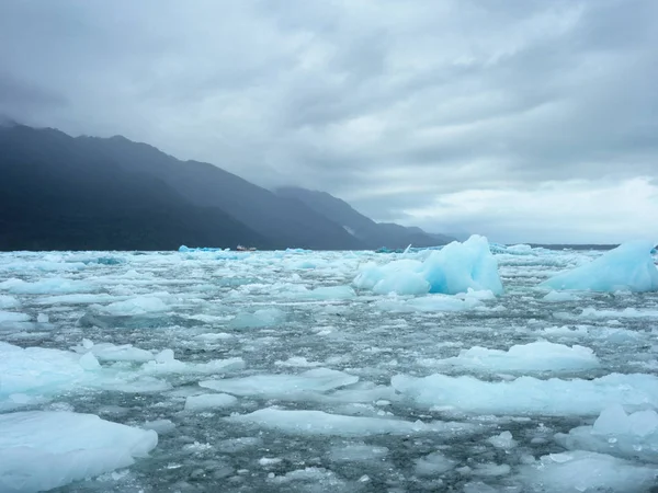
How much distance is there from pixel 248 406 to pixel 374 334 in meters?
2.95

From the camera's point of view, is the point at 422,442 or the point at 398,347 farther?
the point at 398,347

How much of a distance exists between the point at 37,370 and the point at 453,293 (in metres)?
9.04

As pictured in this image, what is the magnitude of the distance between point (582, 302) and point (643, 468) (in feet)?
26.3

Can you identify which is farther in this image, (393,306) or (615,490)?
(393,306)

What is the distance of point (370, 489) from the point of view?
7.00ft

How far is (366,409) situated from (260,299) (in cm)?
685

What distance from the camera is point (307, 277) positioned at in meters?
17.0

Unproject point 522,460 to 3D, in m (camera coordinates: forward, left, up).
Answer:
(2.44, -0.92, -1.02)

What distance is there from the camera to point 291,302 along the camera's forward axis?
9.48 meters

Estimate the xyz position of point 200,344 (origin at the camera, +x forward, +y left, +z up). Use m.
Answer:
(5.49, 1.39, -1.06)

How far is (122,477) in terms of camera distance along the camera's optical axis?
2.24 meters

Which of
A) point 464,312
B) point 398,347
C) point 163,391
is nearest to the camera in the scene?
point 163,391

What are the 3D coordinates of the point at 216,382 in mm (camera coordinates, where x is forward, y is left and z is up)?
(3883, 856, -1039)

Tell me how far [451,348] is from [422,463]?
290 centimetres

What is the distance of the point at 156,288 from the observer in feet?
40.4

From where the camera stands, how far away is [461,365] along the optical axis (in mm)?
4410

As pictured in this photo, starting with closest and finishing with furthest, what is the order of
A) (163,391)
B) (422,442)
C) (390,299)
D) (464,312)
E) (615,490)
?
(615,490)
(422,442)
(163,391)
(464,312)
(390,299)

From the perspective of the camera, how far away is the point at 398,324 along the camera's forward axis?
6867mm

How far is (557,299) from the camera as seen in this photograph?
9883 millimetres

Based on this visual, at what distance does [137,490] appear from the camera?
2.11 m

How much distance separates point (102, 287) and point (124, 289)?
3.80ft

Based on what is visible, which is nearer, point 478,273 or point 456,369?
point 456,369
